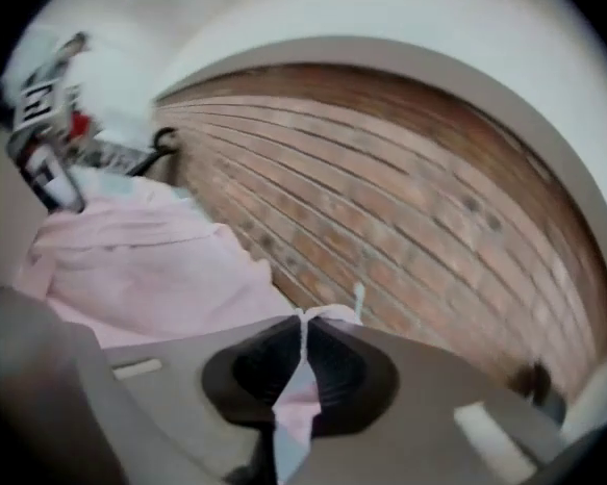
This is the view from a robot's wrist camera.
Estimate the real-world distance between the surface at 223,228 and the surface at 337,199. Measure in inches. They're about 14.5 inches apart.
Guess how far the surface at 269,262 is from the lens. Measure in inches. Estimated at 17.6 inches.
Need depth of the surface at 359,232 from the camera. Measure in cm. Its depth is about 34.1 centimetres.
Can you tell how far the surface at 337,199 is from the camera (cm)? Looks like 36.1 centimetres.
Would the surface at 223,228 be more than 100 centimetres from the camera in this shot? No
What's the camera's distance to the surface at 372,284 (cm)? The surface at 372,284 sits about 32.7 centimetres away.
